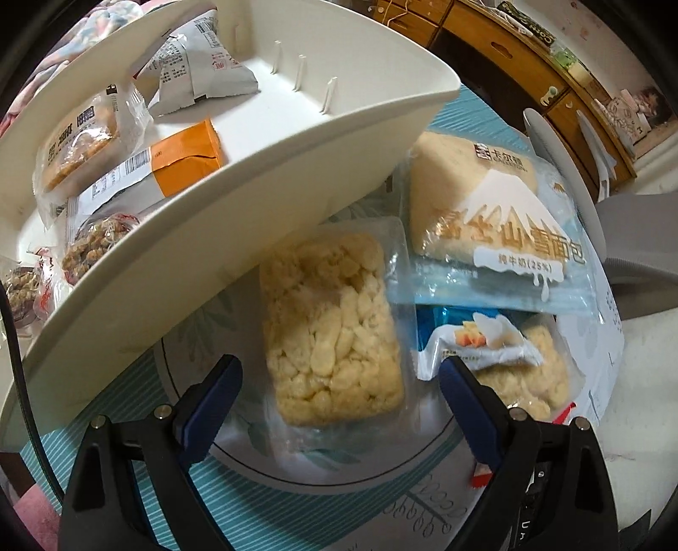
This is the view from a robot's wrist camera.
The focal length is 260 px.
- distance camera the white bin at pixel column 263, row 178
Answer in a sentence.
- Relative to the camera, the white bin at pixel column 263, row 178 sits at a depth of 66 mm.
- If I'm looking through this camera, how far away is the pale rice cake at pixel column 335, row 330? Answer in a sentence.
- The pale rice cake at pixel column 335, row 330 lies at roughly 97 mm from the camera.
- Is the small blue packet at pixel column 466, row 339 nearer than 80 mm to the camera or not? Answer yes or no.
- No.
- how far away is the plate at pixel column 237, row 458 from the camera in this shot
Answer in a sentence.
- The plate at pixel column 237, row 458 sits 108 mm from the camera.
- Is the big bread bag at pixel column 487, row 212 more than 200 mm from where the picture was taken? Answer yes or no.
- No.
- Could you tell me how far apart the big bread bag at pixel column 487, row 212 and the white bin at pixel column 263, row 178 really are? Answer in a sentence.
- Between the big bread bag at pixel column 487, row 212 and the white bin at pixel column 263, row 178, the distance is 111 mm.
